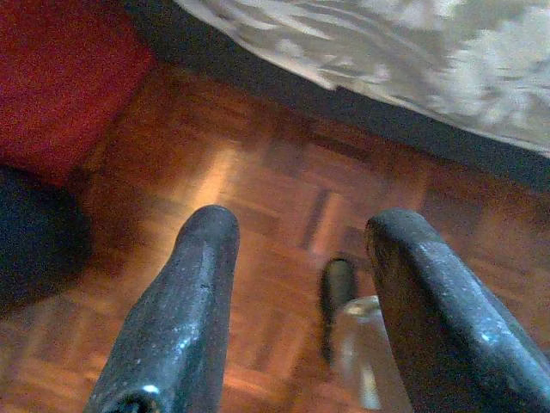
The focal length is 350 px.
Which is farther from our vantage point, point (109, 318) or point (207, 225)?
point (109, 318)

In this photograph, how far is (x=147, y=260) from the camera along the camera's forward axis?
64.3 centimetres

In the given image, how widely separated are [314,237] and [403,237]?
58.3cm

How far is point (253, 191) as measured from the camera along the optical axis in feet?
2.170

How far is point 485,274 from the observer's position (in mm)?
678

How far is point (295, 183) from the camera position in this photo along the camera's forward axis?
0.667 meters

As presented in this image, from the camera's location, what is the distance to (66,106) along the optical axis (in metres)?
0.515

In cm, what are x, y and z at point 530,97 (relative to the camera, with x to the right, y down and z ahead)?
(28.8, -12.4, 38.8)

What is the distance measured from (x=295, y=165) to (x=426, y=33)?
35.3cm

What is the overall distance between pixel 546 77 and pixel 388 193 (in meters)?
0.345

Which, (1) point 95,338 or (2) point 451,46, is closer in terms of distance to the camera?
(2) point 451,46

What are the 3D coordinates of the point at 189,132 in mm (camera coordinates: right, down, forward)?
(-166, -143, 660)

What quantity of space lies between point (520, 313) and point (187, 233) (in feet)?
2.638

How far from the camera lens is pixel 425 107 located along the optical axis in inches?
18.95

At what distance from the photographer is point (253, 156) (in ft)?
2.181

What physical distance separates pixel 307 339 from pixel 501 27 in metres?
0.549

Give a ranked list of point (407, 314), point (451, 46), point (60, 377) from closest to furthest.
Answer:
point (407, 314)
point (451, 46)
point (60, 377)

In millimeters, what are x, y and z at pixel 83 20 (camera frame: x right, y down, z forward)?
(-254, -246, 451)

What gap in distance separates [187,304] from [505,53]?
1.342 ft

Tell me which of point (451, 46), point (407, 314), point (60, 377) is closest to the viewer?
point (407, 314)

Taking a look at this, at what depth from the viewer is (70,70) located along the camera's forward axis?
18.90 inches

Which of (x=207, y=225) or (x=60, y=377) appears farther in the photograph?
(x=60, y=377)

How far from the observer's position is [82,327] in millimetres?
628
